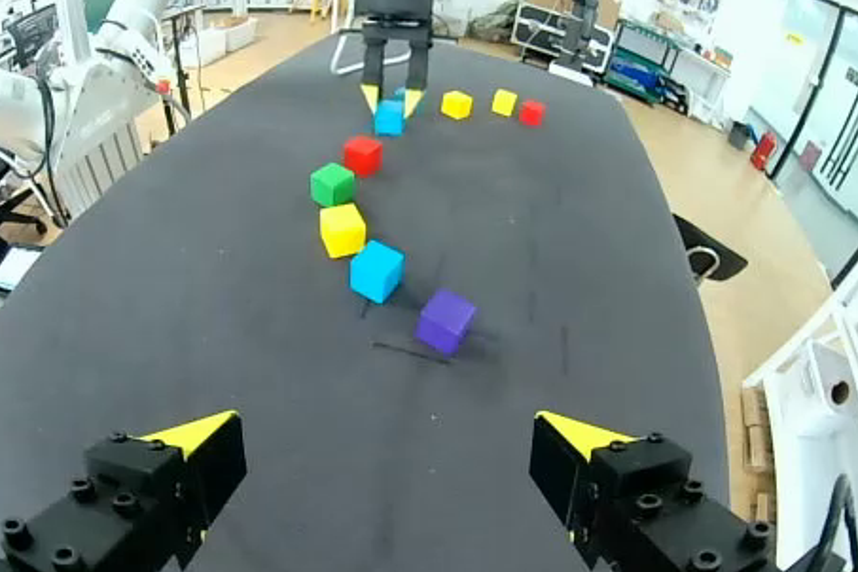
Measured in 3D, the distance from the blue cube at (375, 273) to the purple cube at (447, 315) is 62 mm.
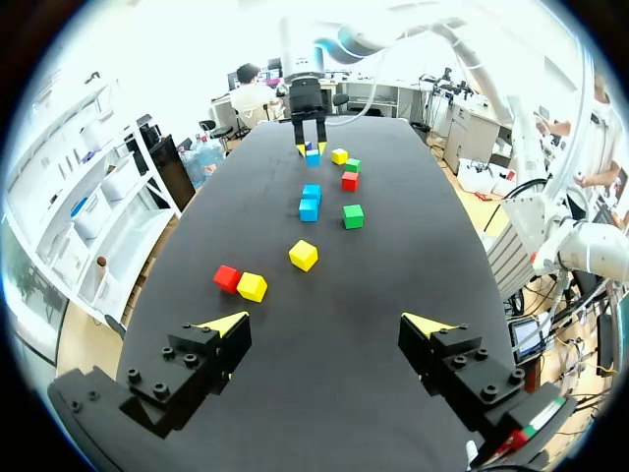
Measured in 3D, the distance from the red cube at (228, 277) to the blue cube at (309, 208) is 183 mm.
